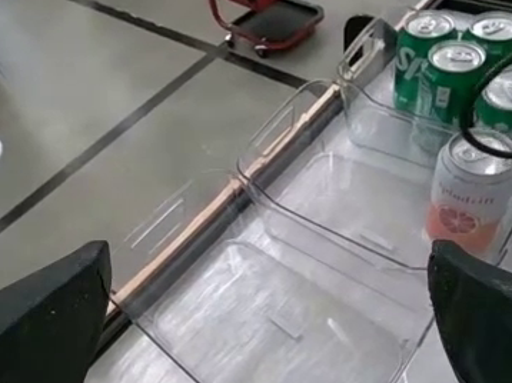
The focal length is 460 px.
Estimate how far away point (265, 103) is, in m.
2.060
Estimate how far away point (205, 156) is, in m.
1.917
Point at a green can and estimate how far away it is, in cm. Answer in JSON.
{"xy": [428, 29], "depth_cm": 51.7}
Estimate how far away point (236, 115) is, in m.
2.047
